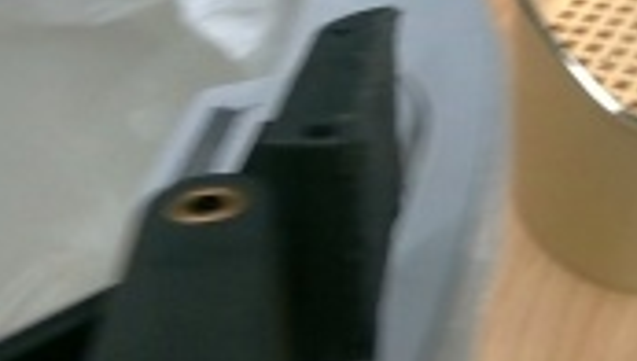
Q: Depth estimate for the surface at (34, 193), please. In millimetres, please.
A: 289 mm.
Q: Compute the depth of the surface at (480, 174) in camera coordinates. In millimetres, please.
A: 126 mm.
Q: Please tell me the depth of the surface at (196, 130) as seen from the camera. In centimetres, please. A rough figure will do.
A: 13 cm.
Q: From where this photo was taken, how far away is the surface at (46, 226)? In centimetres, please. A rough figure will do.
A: 29 cm.
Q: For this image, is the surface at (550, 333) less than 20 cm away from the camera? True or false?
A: False.
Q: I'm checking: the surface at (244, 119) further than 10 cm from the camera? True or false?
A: True.
